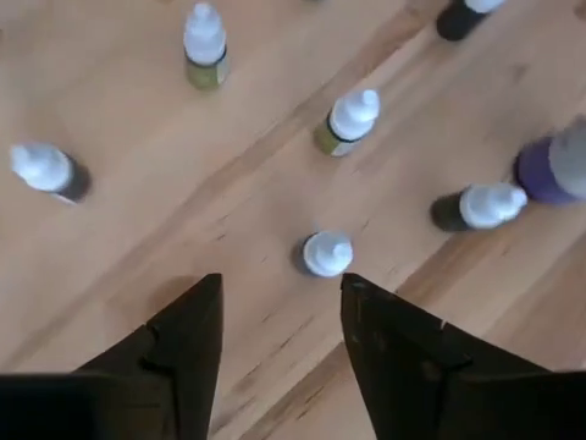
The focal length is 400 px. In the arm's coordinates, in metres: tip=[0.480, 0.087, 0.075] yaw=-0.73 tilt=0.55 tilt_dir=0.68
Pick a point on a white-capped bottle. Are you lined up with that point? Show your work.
White-capped bottle: at (327, 254)
Where the gripper would land: (255, 290)
Gap right in the image ≈ 0.022 m
Gap up in the image ≈ 0.013 m
Image right, in the arm's axes = (cos(yaw), sin(yaw)) = (cos(-0.73), sin(-0.73)) = (0.745, -0.667)
Image up, in the arm's axes = (-sin(yaw), cos(yaw)) = (0.667, 0.745)
Move = gap right * image right + gap up * image up = 0.022 * (0.745, -0.667) + 0.013 * (0.667, 0.745) = (0.025, -0.005) m
Target = tip + move = (0.480, 0.087) + (0.025, -0.005) = (0.505, 0.082) m
Length of the move = sqrt(0.025^2 + (-0.005)^2) = 0.025 m
Lined up (within 0.02 m)? 0.025 >= 0.02, so no
